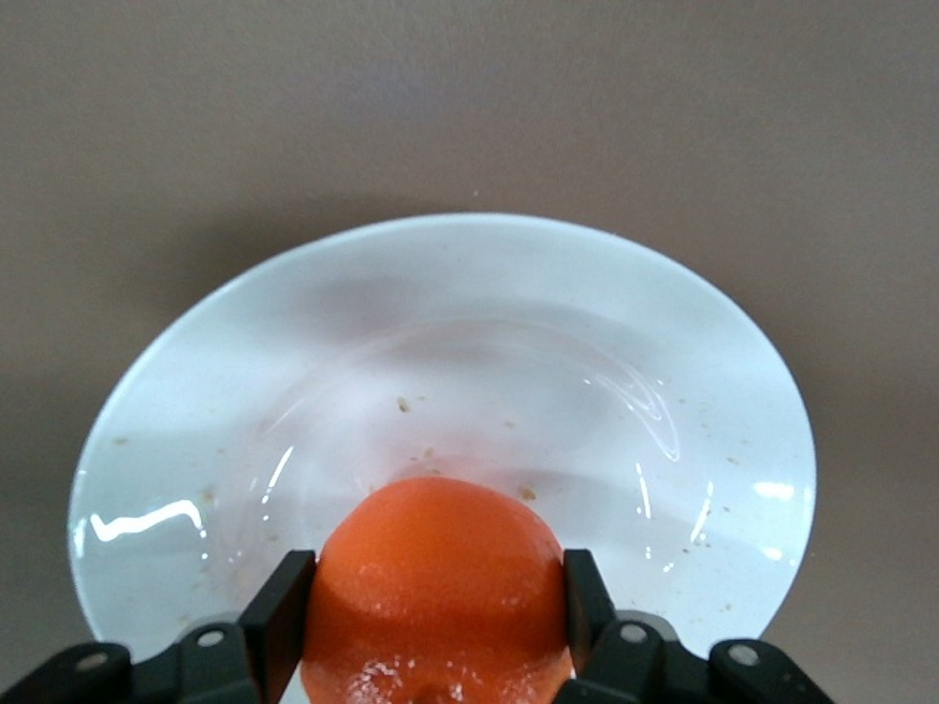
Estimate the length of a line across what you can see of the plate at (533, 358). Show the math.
Actual size: about 20.3 cm
Opposite edges: (88, 437), (811, 432)
Apparent size = sqrt((811 - 88)^2 + (437 - 432)^2) = 723 px
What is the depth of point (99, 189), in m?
0.150
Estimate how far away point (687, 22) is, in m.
0.151
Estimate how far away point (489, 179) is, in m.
0.162
